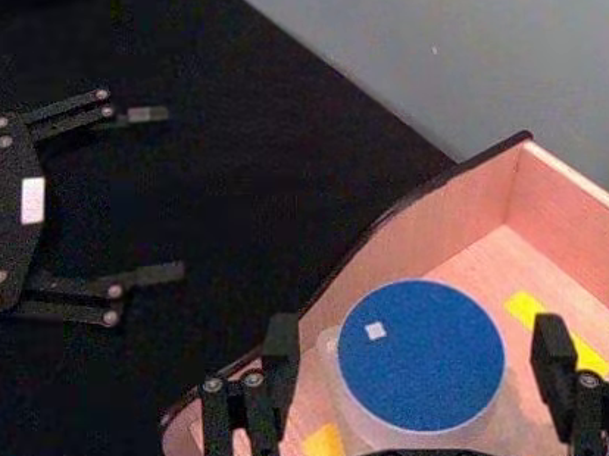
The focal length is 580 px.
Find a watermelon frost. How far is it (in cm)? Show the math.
Pixel: (418, 355)
Endpoints: (339, 365), (505, 362)
Apparent span = √((505 - 339)² + (365 - 362)²) = 166 px
Physical span ≈ 5.0 cm
Distance from the camera = focal length · physical span / apparent span = 580 · 5.0 / 166 = 17.5 cm
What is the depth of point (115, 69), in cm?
55.0
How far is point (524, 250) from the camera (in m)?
0.284
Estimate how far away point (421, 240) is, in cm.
25.2
